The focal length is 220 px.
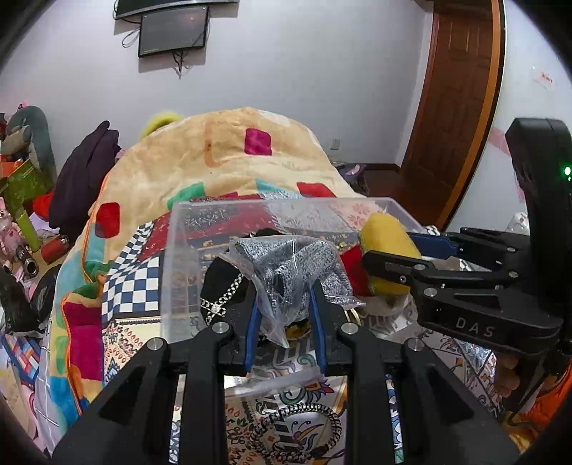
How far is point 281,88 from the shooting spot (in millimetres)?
1249

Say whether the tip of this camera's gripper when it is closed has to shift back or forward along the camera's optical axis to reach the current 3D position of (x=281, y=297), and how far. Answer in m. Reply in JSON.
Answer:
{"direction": "back", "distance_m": 0.022}

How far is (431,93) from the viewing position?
141.7 centimetres

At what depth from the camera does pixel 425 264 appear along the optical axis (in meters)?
0.11

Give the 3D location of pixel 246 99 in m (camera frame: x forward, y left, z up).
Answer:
(1.219, 0.261, 0.851)

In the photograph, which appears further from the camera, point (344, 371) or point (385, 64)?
point (385, 64)

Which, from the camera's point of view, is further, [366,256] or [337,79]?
[337,79]

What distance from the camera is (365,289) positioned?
0.17 meters

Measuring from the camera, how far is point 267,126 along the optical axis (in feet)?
2.06

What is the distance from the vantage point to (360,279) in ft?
0.56

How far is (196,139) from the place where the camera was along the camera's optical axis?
1.748 feet

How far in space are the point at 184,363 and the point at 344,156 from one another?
1.98 metres

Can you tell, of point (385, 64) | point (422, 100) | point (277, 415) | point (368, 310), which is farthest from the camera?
point (422, 100)

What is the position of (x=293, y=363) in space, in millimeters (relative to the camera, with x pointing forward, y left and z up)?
(158, -6, -110)

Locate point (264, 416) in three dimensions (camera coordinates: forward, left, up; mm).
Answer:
(119, 16, -137)

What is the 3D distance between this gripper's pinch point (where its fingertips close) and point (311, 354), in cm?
8.2

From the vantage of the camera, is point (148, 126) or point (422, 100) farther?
point (422, 100)

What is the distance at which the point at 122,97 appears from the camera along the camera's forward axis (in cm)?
85.4

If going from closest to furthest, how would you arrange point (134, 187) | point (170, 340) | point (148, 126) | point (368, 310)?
point (170, 340), point (368, 310), point (134, 187), point (148, 126)

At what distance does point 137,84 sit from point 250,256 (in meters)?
1.44

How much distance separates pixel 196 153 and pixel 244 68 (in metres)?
0.97

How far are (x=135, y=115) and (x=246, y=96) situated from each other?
72.8 cm

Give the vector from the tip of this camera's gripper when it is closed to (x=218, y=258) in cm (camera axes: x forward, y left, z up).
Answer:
(5.8, 6.0, 1.0)

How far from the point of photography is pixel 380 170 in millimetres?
2097

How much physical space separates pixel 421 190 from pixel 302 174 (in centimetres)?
183.7

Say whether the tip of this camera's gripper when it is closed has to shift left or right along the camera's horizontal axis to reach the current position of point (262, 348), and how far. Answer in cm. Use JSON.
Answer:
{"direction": "left", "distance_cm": 2.0}

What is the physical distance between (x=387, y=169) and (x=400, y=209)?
220.6cm
